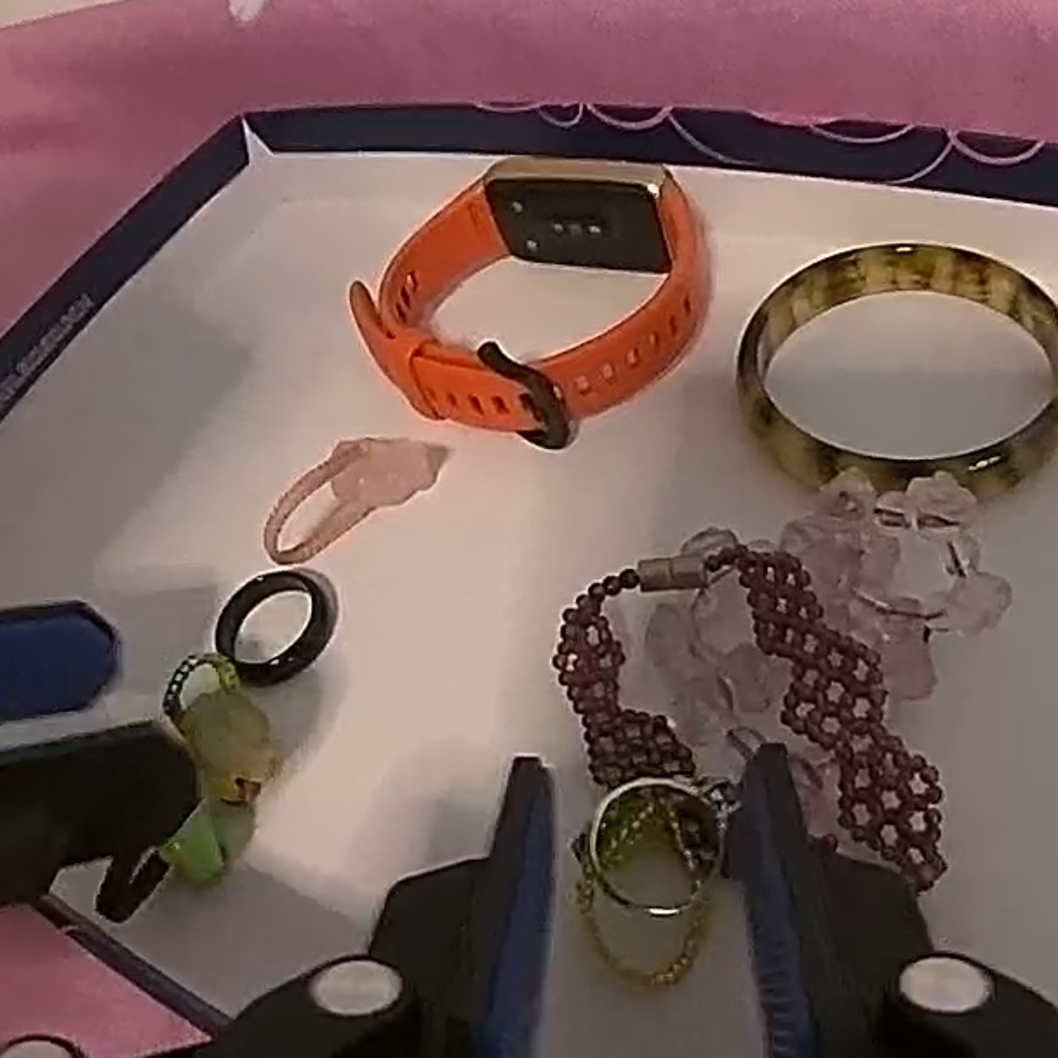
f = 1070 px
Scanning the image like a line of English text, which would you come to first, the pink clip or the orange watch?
the pink clip
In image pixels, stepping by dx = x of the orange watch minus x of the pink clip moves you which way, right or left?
right
